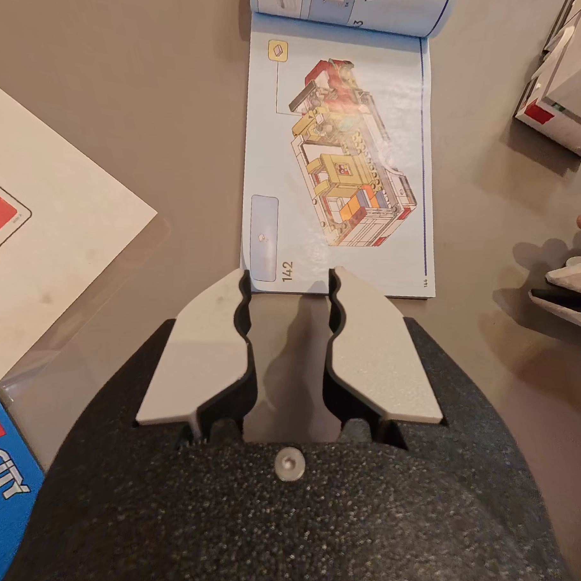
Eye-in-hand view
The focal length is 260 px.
Operator: Find the depth of the surface at (255,178).
[A] 16 centimeters
[B] 8 centimeters
Robot: [A]
Operator: i need the depth for the surface at (200,296)
[A] 10 centimeters
[B] 7 centimeters
[C] 5 centimeters
Robot: [A]
Operator: Along the viewing direction, how far away is the surface at (124,100)?
[A] 28 centimeters
[B] 16 centimeters
Robot: [B]
Operator: How far is the surface at (569,346) from where the picture was taken?
[A] 18 centimeters
[B] 35 centimeters
Robot: [A]
